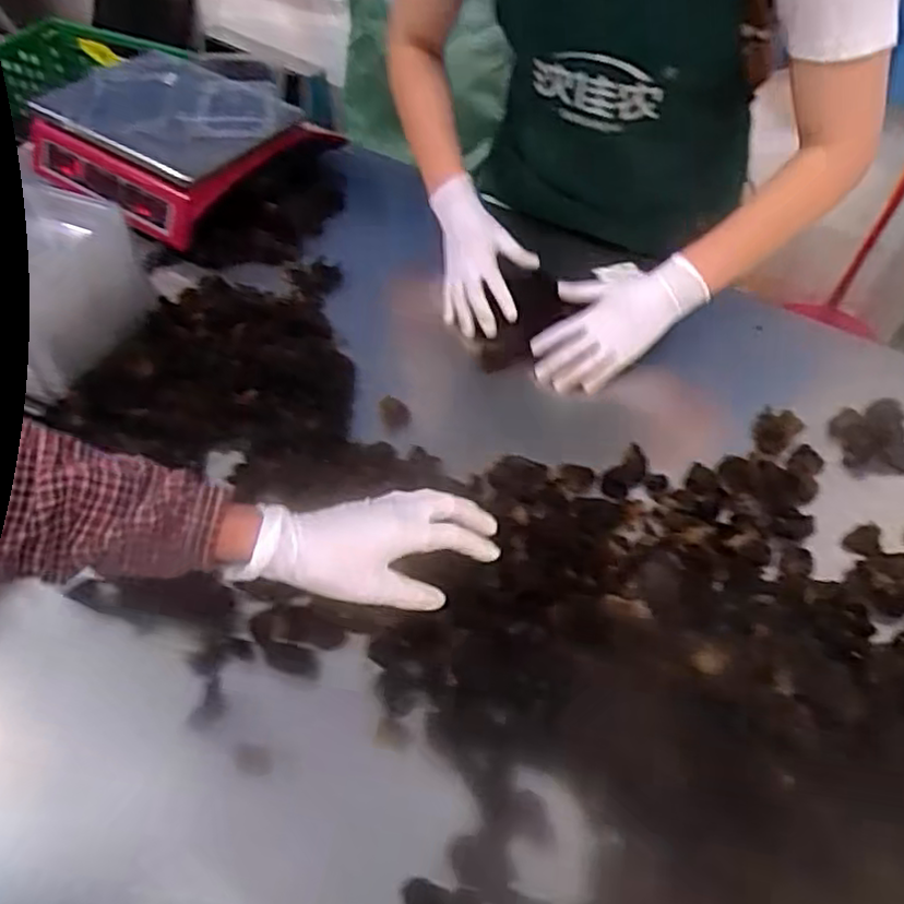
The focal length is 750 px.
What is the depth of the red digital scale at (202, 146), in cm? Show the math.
Endpoints: (30, 103), (343, 142)
Actual span ≈ 45.1 cm
Span in pixels = sqrt((343 - 30)^2 + (142 - 103)^2) = 315 px
Distance = focal length * actual span / span in pixels = 750 * 45.1 / 315 = 107.4 cm
